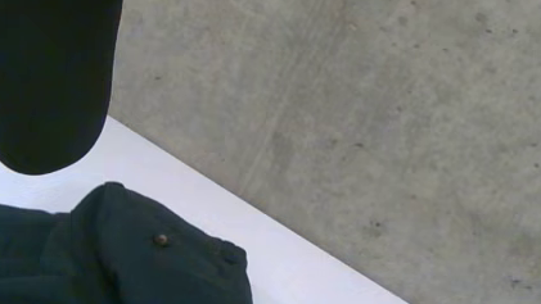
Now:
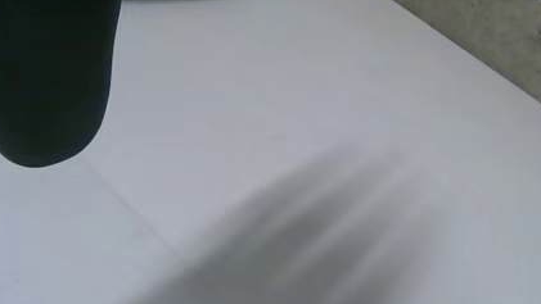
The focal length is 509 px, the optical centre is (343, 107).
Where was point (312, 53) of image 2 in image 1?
hidden
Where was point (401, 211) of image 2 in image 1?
out of view
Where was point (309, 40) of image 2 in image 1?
hidden
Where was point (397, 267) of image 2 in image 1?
out of view
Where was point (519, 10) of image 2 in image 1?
[352, 205]
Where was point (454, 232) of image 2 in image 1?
out of view
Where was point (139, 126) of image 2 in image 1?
out of view
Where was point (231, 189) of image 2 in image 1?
out of view
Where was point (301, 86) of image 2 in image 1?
out of view
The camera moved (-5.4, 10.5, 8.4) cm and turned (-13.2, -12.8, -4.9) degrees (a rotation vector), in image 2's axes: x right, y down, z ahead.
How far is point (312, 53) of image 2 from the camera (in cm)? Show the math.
Match in image 1: hidden, so can't triangulate
Depth by eye ≈ 53.8 cm
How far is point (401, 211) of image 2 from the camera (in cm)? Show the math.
Match in image 1: out of view, so can't triangulate
Depth by eye ≈ 41.1 cm
